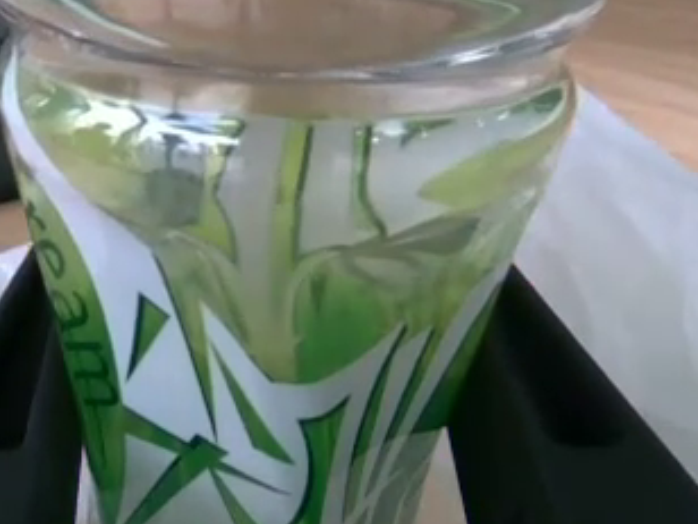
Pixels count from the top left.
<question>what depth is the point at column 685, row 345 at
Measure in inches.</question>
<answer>5.1 inches.</answer>
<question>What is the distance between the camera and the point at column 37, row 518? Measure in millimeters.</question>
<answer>71 millimeters.</answer>
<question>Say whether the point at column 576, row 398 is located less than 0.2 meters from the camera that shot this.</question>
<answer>Yes.</answer>
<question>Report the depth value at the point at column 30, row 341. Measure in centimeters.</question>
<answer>9.0 centimeters.</answer>
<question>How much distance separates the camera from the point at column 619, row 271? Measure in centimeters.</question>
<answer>14.3 centimeters.</answer>
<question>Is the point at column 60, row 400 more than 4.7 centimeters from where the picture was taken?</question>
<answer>Yes.</answer>
